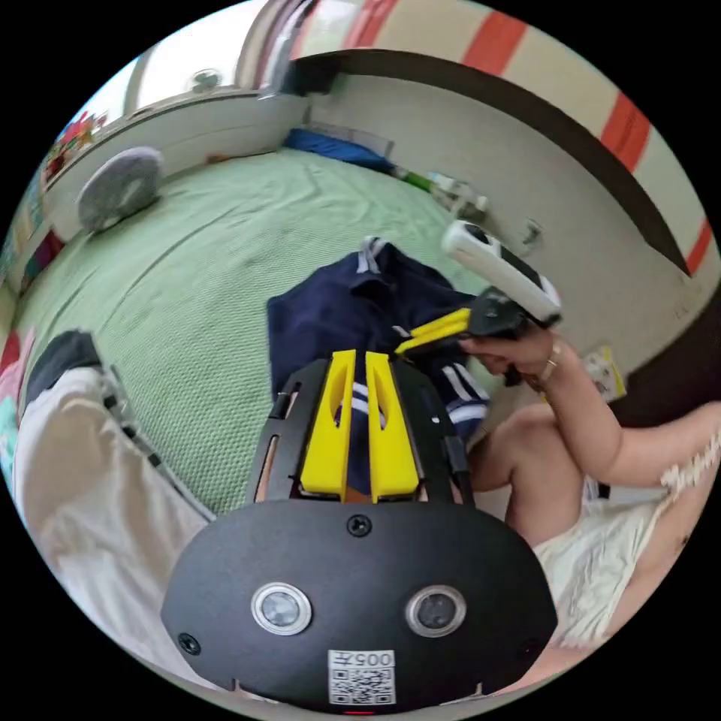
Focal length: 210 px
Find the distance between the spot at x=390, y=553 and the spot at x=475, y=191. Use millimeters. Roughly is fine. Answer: 1171
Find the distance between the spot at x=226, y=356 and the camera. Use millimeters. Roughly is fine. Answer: 289
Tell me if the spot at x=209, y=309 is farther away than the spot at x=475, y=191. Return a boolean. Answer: false
